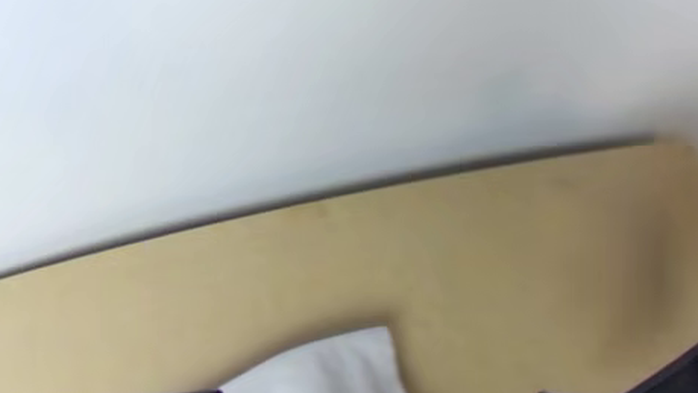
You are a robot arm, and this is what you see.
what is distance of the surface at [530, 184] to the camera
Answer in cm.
58.6 cm
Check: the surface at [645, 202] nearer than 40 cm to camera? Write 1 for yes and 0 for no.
0
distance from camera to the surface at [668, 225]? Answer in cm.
58.0 cm
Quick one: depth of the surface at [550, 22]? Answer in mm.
482 mm
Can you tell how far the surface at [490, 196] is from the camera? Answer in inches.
22.2 in
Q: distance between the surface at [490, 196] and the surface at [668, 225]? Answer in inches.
9.9 in
